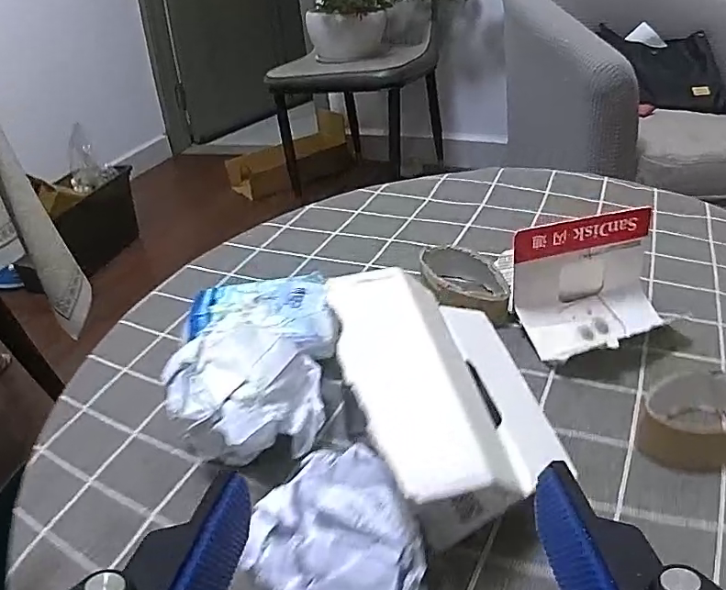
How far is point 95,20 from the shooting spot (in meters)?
1.904

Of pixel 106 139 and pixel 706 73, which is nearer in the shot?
pixel 706 73

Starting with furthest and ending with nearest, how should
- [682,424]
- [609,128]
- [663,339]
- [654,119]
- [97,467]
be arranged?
[654,119]
[609,128]
[663,339]
[97,467]
[682,424]

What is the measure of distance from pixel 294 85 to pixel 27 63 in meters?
1.128

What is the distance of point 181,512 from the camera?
20.1 cm

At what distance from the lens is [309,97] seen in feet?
9.287

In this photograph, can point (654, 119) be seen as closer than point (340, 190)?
Yes

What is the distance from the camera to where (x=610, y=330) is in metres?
0.257

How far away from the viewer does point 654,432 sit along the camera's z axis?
185 millimetres

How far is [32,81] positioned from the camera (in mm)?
1720

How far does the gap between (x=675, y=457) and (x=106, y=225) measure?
167.2 cm

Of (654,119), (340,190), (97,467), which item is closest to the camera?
(97,467)

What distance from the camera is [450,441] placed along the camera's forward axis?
140 millimetres

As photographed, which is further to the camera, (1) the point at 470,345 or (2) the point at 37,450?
(2) the point at 37,450

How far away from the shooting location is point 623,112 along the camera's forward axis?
802 millimetres

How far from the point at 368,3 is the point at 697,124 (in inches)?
32.54

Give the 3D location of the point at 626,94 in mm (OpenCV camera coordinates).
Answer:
(410, -322, 781)

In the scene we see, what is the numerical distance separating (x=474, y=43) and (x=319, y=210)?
143.3 cm

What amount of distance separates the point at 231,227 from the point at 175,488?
151.6 cm

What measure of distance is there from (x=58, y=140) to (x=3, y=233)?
1.552 metres

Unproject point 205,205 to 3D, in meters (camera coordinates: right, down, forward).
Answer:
(-0.535, -0.303, 1.843)

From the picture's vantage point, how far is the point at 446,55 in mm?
1658

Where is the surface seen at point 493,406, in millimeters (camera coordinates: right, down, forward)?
(42, 36, 175)
